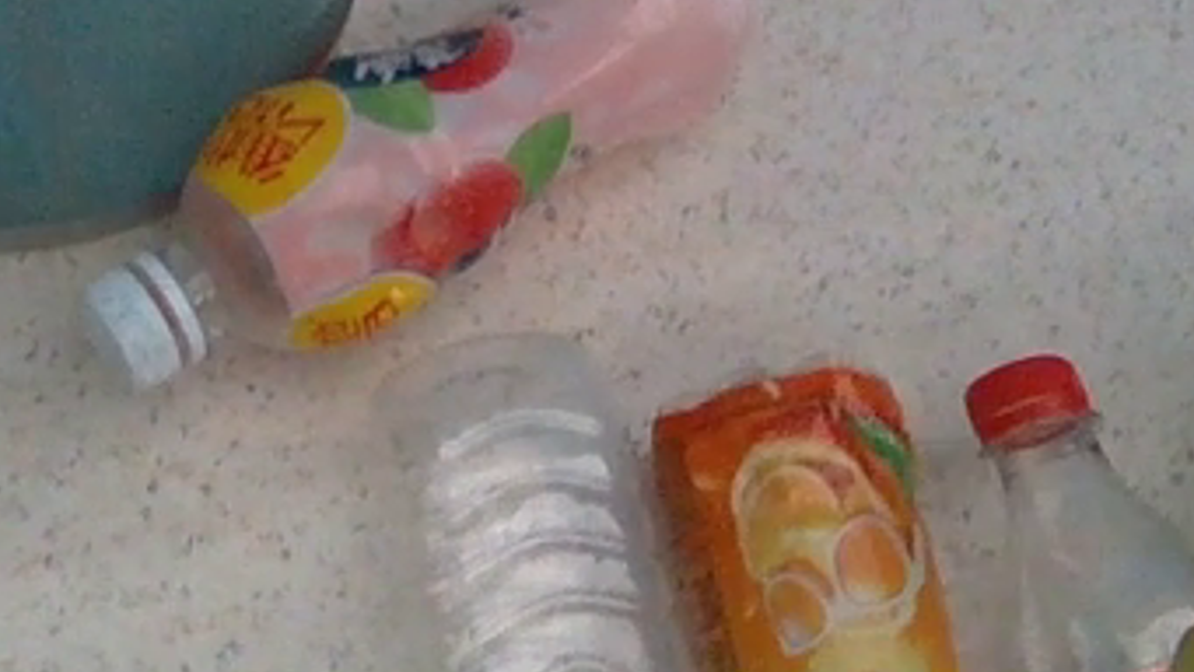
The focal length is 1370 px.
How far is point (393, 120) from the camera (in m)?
0.339
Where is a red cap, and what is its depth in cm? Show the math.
Pixel: (1031, 393)
Endpoints: (972, 416), (1081, 378)
Span in the image = sqrt((1081 - 972)**2 + (416 - 378)**2) = 115 px
Real span ~ 3.0 cm
Depth = focal length * real span / span in the image = 1370 * 3.0 / 115 = 35.7 cm
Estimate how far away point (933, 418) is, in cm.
39.9
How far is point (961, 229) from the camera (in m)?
0.432
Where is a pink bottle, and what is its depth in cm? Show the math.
Pixel: (348, 190)
Endpoints: (363, 53), (468, 262)
Span in the image = sqrt((468 - 363)**2 + (262 - 53)**2) = 234 px
Real span ~ 6.1 cm
Depth = focal length * real span / span in the image = 1370 * 6.1 / 234 = 35.7 cm
